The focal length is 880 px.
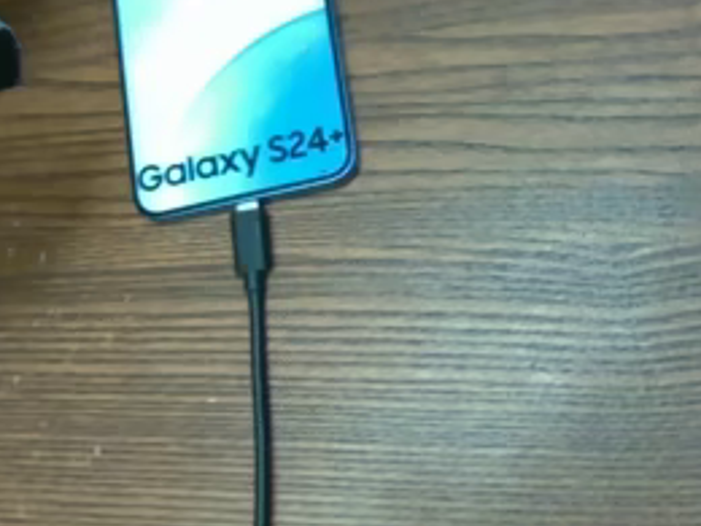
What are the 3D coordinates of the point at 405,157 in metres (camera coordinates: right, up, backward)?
(0.017, 0.033, -0.285)

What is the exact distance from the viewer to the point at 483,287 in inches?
10.69

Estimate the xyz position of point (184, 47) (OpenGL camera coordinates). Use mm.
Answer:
(-56, 72, -298)

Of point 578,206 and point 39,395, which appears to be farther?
point 39,395

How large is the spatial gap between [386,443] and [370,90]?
0.376 feet

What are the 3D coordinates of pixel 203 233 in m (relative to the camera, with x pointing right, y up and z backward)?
(-0.049, 0.010, -0.293)

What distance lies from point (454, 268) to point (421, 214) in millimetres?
20

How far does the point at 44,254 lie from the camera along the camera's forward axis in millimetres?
303

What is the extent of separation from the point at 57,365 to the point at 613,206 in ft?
0.617

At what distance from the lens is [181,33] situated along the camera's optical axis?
29.9cm

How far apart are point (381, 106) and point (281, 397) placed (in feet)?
0.328

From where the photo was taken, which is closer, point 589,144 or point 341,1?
point 589,144

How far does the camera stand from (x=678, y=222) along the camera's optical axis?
26.4 centimetres

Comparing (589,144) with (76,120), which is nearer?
(589,144)

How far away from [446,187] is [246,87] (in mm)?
73

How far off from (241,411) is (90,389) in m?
0.054

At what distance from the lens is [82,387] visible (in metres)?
0.290

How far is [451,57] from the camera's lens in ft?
0.945

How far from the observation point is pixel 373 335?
275 mm

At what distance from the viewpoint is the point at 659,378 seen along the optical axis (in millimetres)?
256

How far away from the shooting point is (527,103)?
280 mm
